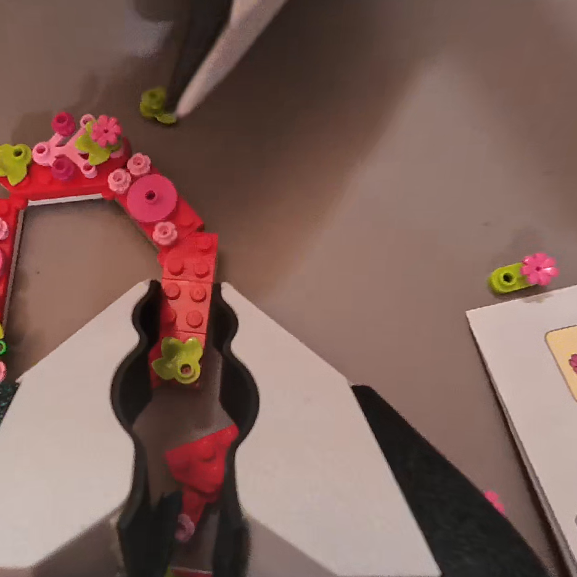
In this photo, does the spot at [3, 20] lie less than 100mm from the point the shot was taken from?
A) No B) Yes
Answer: A)
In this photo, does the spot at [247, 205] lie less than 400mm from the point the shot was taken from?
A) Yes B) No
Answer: A)
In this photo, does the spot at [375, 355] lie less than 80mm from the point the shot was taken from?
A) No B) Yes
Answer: A)
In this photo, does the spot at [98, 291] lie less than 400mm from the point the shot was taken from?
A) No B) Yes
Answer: B)
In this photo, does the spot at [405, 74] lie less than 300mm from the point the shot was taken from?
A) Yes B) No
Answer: A)
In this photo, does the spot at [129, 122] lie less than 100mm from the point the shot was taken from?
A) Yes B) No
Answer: B)
